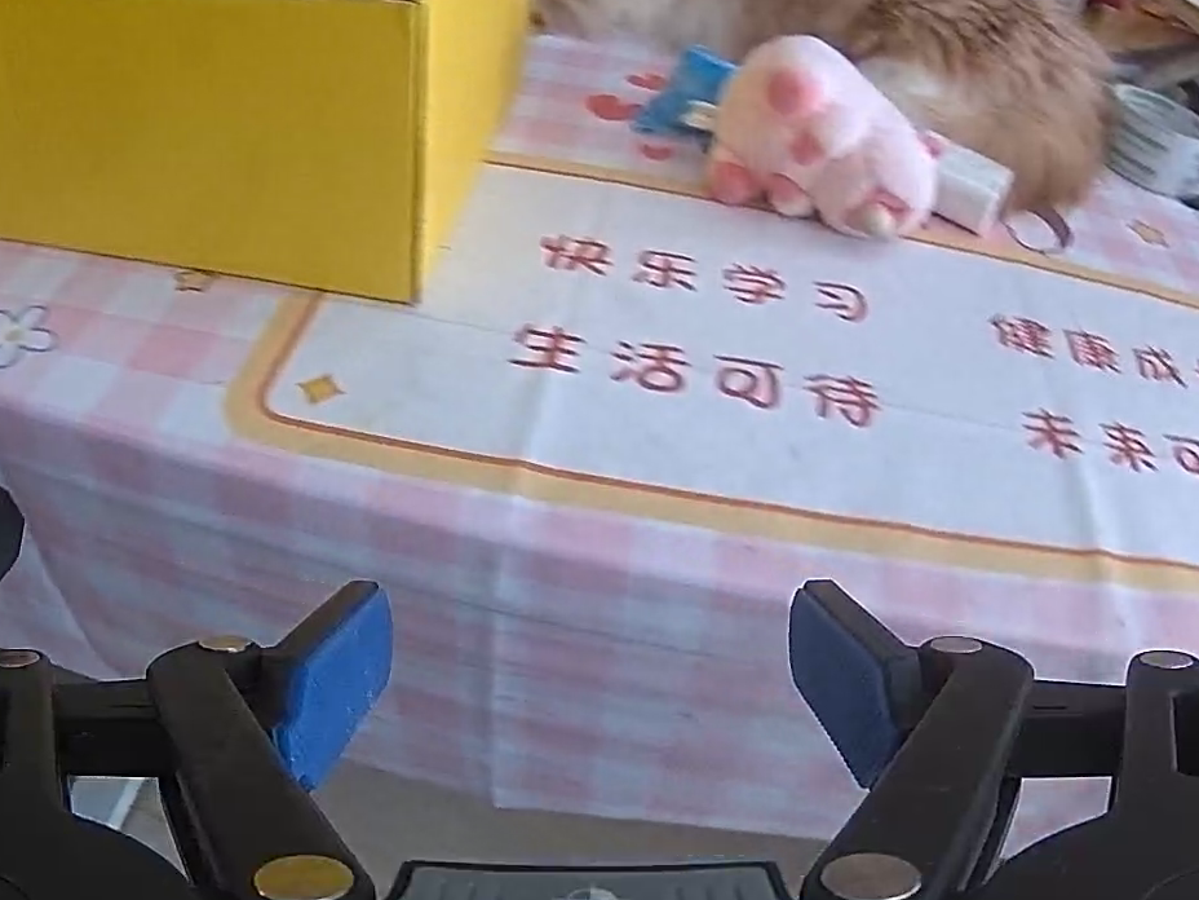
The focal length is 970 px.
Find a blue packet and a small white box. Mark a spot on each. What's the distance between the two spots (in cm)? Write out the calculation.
Blue packet: at (688, 93), depth ≈ 48.0 cm
Small white box: at (972, 190), depth ≈ 44.7 cm
Gap in the image plane ≈ 14.9 cm
Depth gap = 48.0 - 44.7 = 3.3 cm
Total distance = sqrt(gap in the image plane^2 + depth gap^2) = sqrt(14.9^2 + 3.3^2) = 15.3 cm
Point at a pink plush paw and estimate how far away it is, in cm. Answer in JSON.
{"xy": [810, 146], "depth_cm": 40.3}
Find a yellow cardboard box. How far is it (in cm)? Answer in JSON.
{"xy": [197, 119], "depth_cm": 31.3}
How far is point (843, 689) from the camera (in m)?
0.105
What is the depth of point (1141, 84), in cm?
64.1
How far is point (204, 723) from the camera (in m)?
0.075
